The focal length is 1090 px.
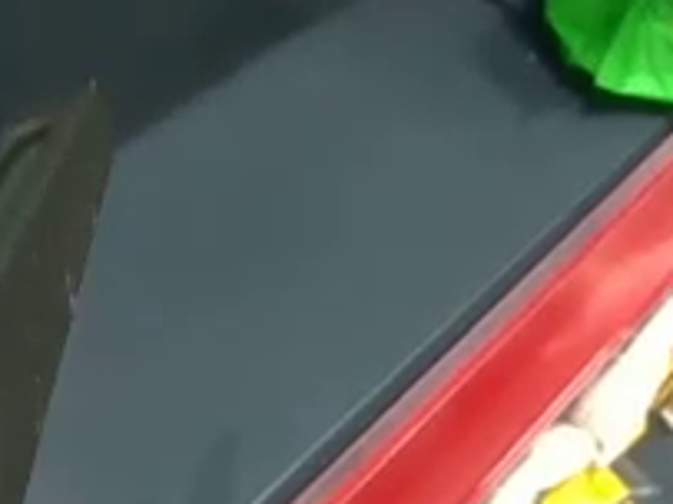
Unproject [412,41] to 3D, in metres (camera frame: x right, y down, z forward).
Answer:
(0.029, -0.080, 0.408)

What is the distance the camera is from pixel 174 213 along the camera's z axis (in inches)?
14.07

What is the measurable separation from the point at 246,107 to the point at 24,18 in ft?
0.366

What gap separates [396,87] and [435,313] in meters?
0.106

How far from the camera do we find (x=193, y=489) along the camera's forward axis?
0.288 metres

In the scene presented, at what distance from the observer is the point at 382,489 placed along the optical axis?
298mm

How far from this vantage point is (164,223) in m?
0.356

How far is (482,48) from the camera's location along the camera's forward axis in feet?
1.321

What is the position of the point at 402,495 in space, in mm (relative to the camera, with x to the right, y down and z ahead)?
(19, 67, 304)

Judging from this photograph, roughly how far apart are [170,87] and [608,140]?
15.9cm

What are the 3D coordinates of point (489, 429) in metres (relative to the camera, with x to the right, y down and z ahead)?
(0.045, 0.052, 0.322)

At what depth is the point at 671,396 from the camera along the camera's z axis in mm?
750

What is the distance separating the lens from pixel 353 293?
1.071ft

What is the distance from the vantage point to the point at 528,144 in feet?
1.192

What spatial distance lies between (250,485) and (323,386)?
0.112 feet

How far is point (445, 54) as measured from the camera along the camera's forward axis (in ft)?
1.318
